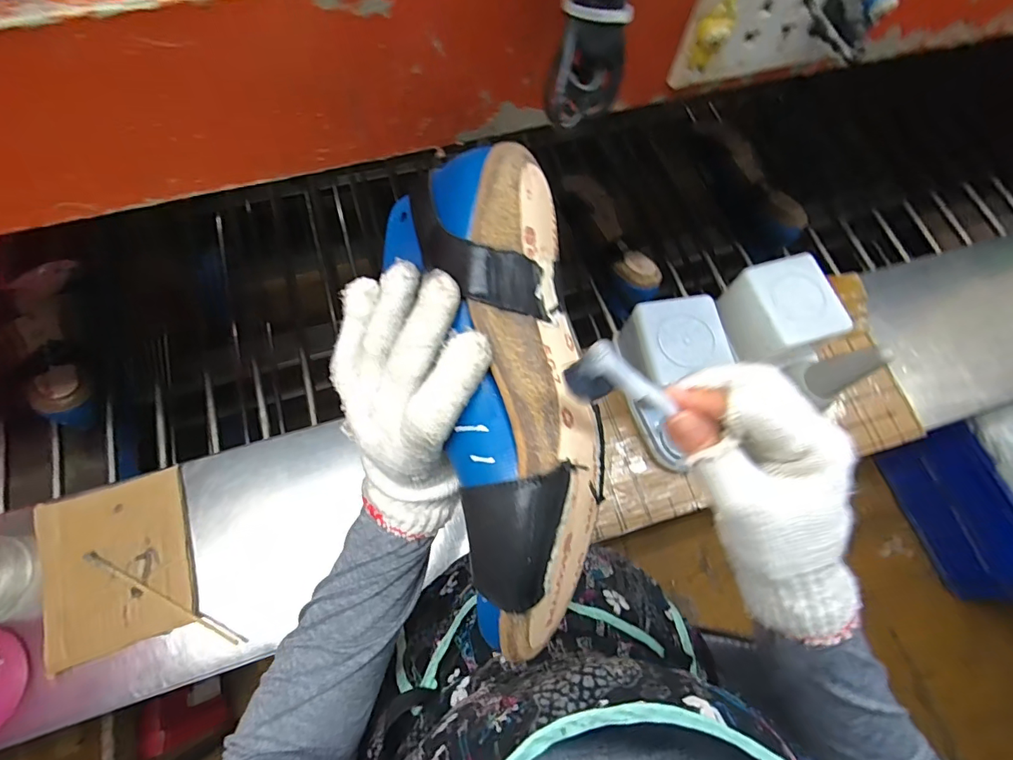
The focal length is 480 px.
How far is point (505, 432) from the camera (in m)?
0.21
